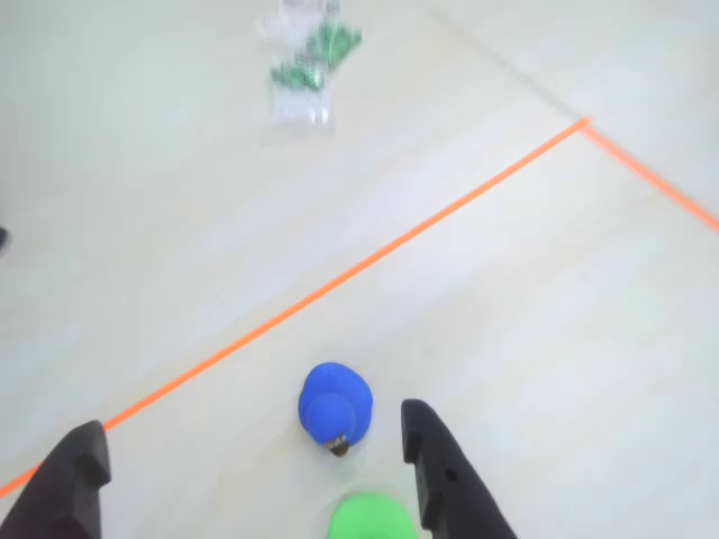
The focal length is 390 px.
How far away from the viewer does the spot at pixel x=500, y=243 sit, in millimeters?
328 mm

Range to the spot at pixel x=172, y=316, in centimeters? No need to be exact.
33 cm

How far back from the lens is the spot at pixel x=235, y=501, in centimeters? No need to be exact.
26 cm

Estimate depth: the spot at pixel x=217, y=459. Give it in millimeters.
276 mm

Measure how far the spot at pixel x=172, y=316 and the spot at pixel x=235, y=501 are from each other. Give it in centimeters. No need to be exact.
15 cm

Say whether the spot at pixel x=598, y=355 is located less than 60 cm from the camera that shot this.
Yes

